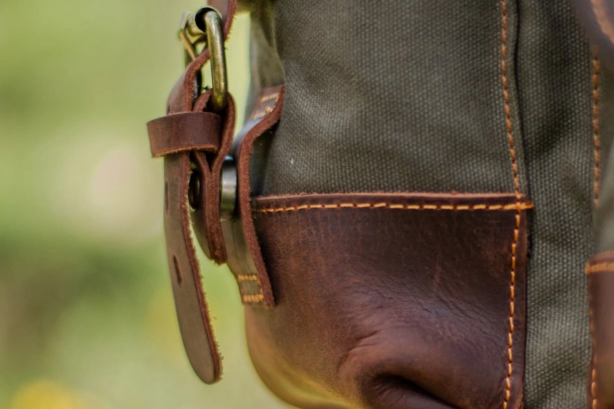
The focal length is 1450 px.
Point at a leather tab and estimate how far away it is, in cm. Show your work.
Pixel: (188, 272)
Endpoints: (168, 156), (207, 383)
Size in the image = sqrt((207 - 168)^2 + (383 - 156)^2) = 230 px
True size: about 7.5 cm
Distance = focal length * true size / size in the image = 1450 * 7.5 / 230 = 47.3 cm
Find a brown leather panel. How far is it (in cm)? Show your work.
Pixel: (399, 310)
Endpoints: (259, 241), (522, 370)
Size in the image = sqrt((522 - 259)^2 + (370 - 241)^2) = 293 px
True size: about 9.0 cm
Distance = focal length * true size / size in the image = 1450 * 9.0 / 293 = 44.5 cm
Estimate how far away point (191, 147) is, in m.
0.46
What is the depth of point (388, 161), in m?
0.45
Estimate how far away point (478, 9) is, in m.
0.44
